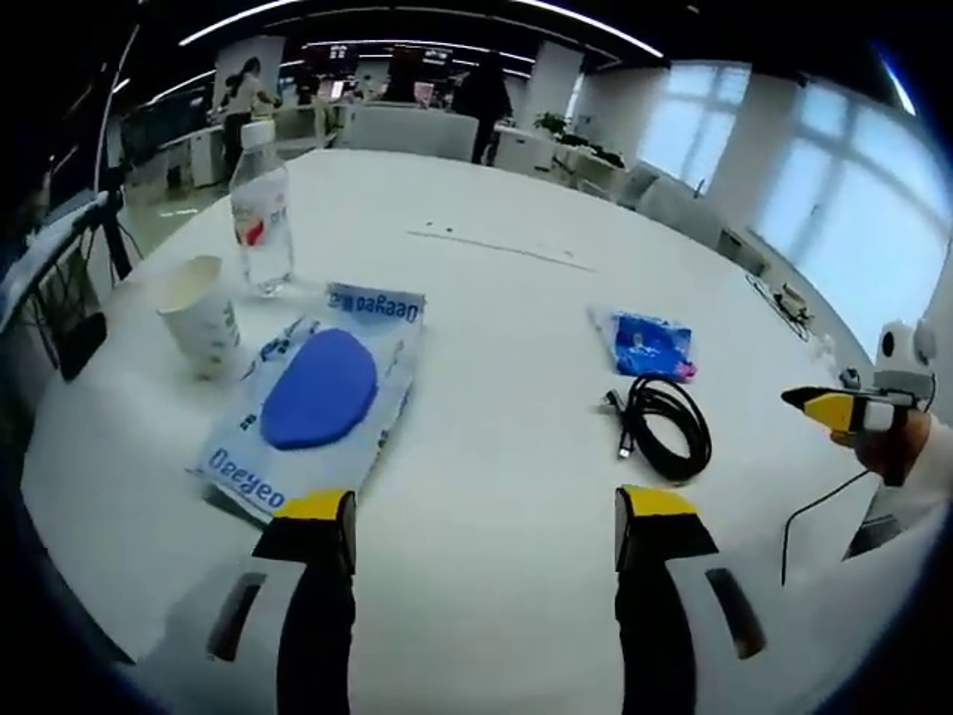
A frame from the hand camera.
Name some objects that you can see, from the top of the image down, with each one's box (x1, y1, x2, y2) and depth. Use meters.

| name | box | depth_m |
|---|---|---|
| green potted plant | [535, 112, 567, 139] | 2.763 |
| clear plastic bottle | [231, 121, 295, 296] | 0.186 |
| white blue plastic package | [188, 283, 426, 523] | 0.142 |
| white blue plastic package | [588, 307, 697, 383] | 0.341 |
| blue oval object | [261, 329, 378, 450] | 0.207 |
| coiled black cable | [605, 375, 712, 484] | 0.271 |

